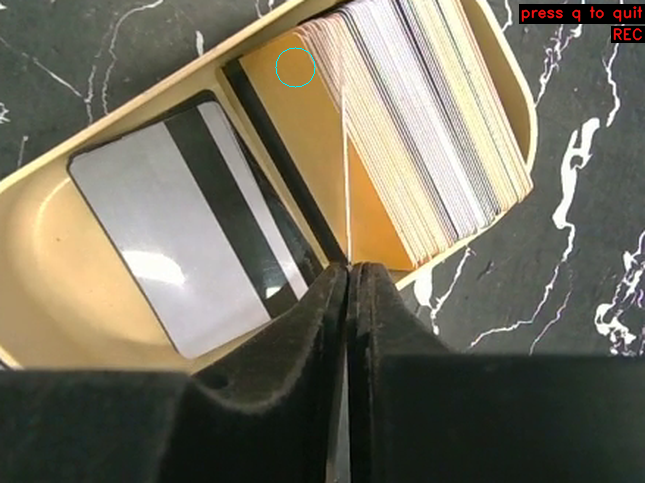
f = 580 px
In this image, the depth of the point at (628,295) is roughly 28 cm.
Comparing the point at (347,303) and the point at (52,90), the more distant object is the point at (52,90).
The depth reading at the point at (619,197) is 26 cm.
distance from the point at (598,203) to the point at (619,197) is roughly 1 cm
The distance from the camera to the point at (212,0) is 21 cm.
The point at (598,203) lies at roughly 26 cm from the camera.
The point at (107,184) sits 21 cm from the camera.
